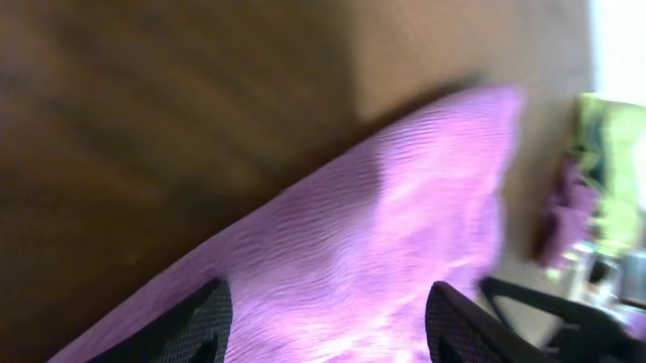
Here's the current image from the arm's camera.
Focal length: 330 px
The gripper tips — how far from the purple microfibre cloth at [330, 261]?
It measures 3.4 cm.

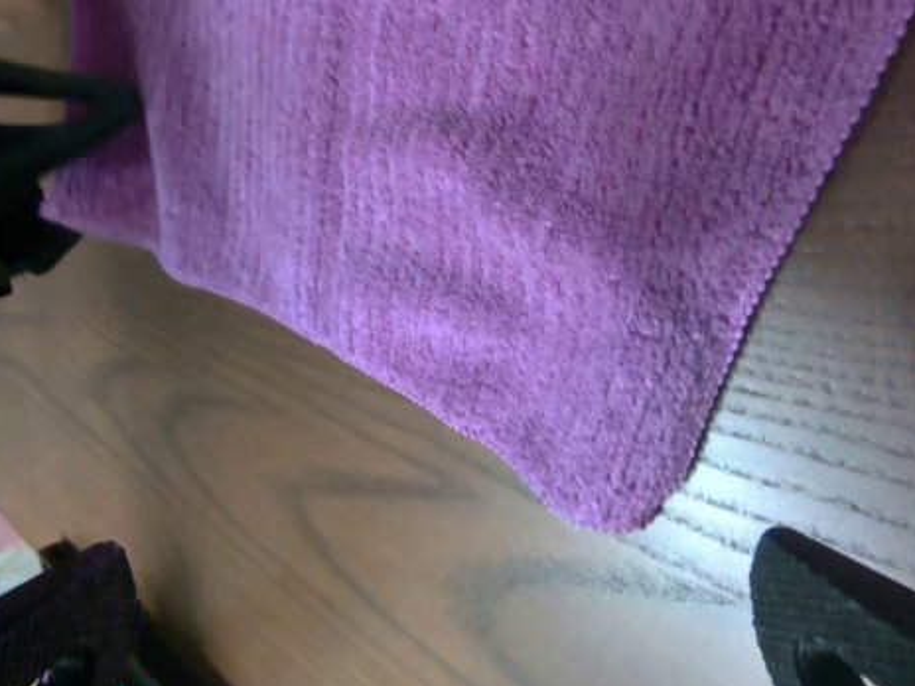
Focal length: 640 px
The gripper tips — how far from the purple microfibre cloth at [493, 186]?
It measures 10.6 cm.

